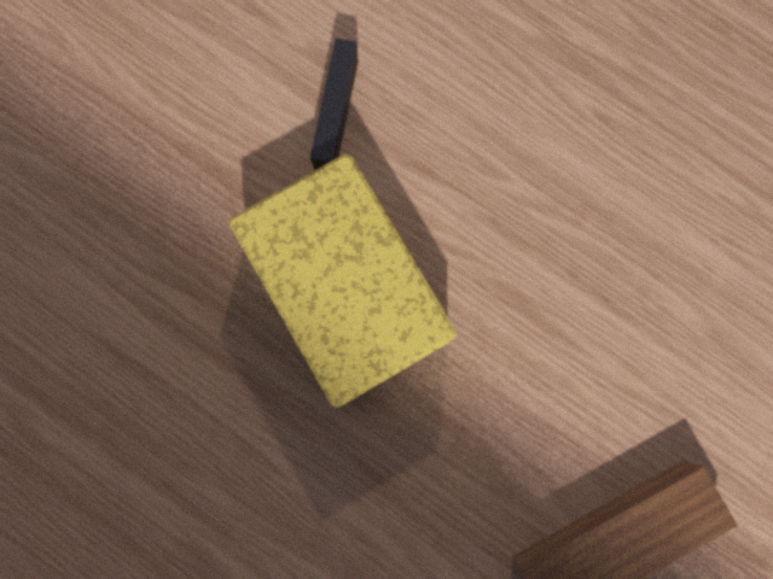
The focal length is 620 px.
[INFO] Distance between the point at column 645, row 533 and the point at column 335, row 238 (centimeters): 19.8
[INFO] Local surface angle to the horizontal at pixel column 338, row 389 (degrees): 0
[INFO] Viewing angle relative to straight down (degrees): 7
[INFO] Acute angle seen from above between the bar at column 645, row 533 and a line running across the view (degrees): 28
